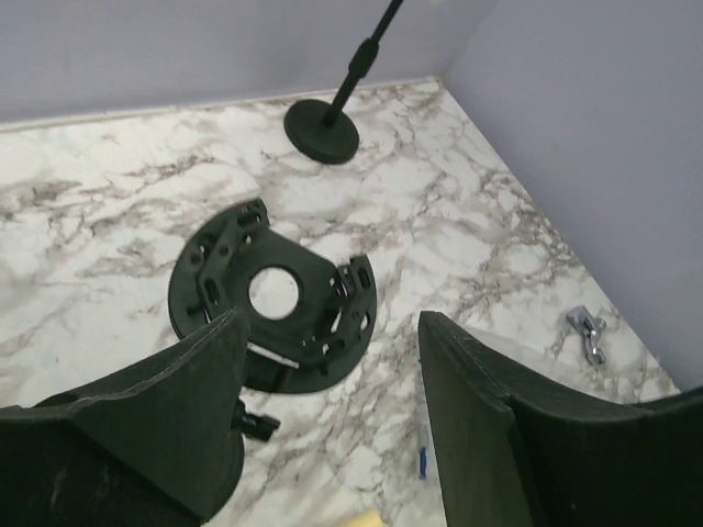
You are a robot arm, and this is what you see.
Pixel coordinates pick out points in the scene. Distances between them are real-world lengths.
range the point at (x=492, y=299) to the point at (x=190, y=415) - 56.2 centimetres
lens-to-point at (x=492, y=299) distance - 60.8 centimetres
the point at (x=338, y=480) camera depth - 39.4 centimetres
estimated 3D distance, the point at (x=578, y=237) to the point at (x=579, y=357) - 25.3 centimetres
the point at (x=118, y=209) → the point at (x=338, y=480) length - 33.5 centimetres
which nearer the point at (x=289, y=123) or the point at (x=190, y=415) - the point at (x=190, y=415)
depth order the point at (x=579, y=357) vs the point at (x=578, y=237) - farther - the point at (x=578, y=237)
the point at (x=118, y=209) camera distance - 41.9 centimetres
